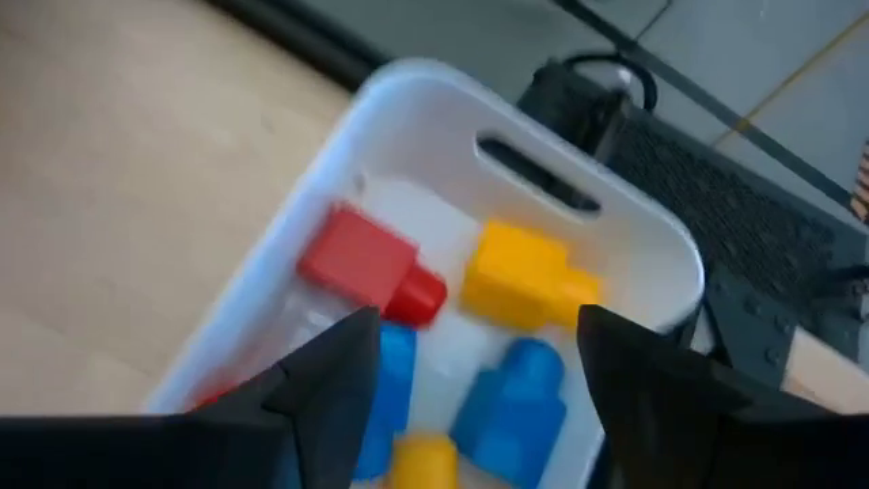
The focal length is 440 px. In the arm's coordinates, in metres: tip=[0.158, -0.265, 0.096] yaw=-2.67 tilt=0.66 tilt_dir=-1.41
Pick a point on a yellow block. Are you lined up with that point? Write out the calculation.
Yellow block: pixel (523, 277)
Spot straight below the gripper: (418, 340)
Error right in the picture ~ 0.045 m
Error up in the picture ~ 0.027 m
Picture right, in the arm's axes = (cos(yaw), sin(yaw)) = (cos(-2.67), sin(-2.67)) = (-0.891, -0.454)
Picture up, in the arm's axes = (-sin(yaw), cos(yaw)) = (0.454, -0.891)
Move = error right * picture right + error up * picture up = 0.045 * (-0.891, -0.454) + 0.027 * (0.454, -0.891) = (-0.028, -0.044) m
New position = tip + move = (0.158, -0.265) + (-0.028, -0.044) = (0.130, -0.309) m
Distance to move = sqrt((-0.028)**2 + (-0.044)**2) = 0.052 m
Lined up (within 0.02 m)? 0.052 >= 0.02, so no
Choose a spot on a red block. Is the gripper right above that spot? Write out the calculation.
Red block: pixel (361, 258)
Spot straight below the gripper: (418, 340)
Error right in the picture ~ -0.026 m
Error up in the picture ~ 0.031 m
Picture right, in the arm's axes = (cos(yaw), sin(yaw)) = (cos(-2.67), sin(-2.67)) = (-0.891, -0.454)
Picture up, in the arm's axes = (-sin(yaw), cos(yaw)) = (0.454, -0.891)
Move = error right * picture right + error up * picture up = -0.026 * (-0.891, -0.454) + 0.031 * (0.454, -0.891) = (0.037, -0.016) m
New position = tip + move = (0.158, -0.265) + (0.037, -0.016) = (0.195, -0.281) m
Distance to move = sqrt(0.037**2 + (-0.016)**2) = 0.040 m
Lined up (within 0.02 m)? 0.040 >= 0.02, so no
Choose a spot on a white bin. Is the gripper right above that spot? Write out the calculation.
White bin: pixel (406, 94)
Spot straight below the gripper: (418, 340)
Error right in the picture ~ -0.015 m
Error up in the picture ~ 0.084 m
Picture right, in the arm's axes = (cos(yaw), sin(yaw)) = (cos(-2.67), sin(-2.67)) = (-0.891, -0.454)
Picture up, in the arm's axes = (-sin(yaw), cos(yaw)) = (0.454, -0.891)
Move = error right * picture right + error up * picture up = -0.015 * (-0.891, -0.454) + 0.084 * (0.454, -0.891) = (0.052, -0.068) m
New position = tip + move = (0.158, -0.265) + (0.052, -0.068) = (0.210, -0.333) m
Distance to move = sqrt(0.052**2 + (-0.068)**2) = 0.086 m
Lined up (within 0.02 m)? 0.086 >= 0.02, so no
